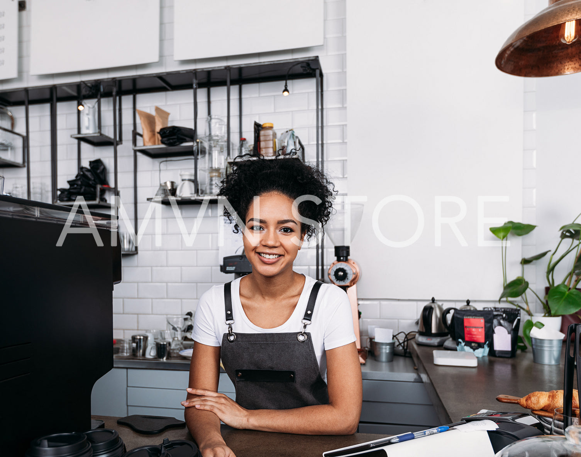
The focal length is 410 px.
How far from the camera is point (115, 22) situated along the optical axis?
3141 mm

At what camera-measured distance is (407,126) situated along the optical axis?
8.96 feet

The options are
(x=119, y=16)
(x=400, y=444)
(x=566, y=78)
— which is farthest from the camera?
(x=119, y=16)

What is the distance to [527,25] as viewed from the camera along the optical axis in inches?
52.7

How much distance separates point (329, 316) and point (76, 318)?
0.82m

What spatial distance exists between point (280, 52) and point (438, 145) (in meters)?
1.29

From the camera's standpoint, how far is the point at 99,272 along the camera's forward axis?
93 centimetres

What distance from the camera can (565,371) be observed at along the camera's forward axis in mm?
688

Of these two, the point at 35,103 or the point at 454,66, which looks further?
the point at 35,103

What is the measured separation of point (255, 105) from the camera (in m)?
3.00

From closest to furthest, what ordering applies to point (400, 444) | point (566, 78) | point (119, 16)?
point (400, 444) < point (566, 78) < point (119, 16)

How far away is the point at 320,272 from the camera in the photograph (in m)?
2.88

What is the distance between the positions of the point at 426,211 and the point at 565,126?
99 centimetres

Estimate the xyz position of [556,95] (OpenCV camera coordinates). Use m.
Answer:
(1.66, -0.83, 2.58)

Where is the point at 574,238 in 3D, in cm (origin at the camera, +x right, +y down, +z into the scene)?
(161, 5, 233)

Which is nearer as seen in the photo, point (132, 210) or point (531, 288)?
point (531, 288)

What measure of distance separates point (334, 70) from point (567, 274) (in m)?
1.97

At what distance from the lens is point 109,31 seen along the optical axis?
10.3ft

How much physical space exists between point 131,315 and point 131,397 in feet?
2.56

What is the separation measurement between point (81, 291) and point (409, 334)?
7.31 ft

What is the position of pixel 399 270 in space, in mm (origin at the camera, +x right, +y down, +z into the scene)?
(716, 273, 2705)

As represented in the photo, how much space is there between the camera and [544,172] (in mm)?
2582

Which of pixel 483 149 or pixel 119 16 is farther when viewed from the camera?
pixel 119 16
